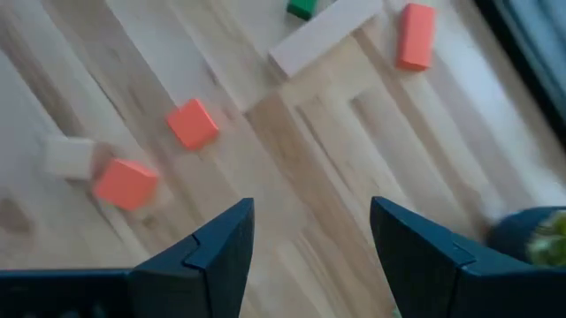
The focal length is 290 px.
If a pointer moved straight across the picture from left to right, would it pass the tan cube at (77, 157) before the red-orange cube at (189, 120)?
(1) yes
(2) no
(1)
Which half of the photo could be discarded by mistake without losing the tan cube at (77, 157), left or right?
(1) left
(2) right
(2)
